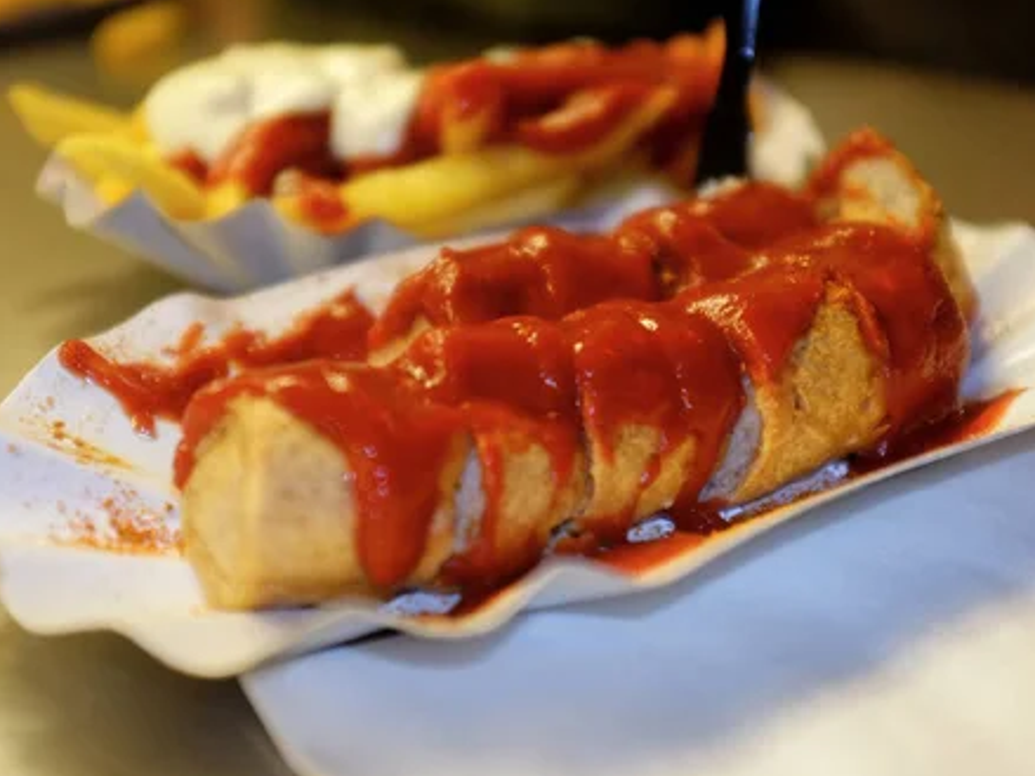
Prompt: I'm about to grab the french fry near (446,185). How wide is it? In inches, please.
Response: 0.4 inches

Prompt: the white paper tray near (161,595) vs the french fry near (446,185), which is further away
Response: the french fry

Prompt: I'd like the distance from the camera to the fries in paper tray near (385,147). In inches, please.
Response: 15.7 inches

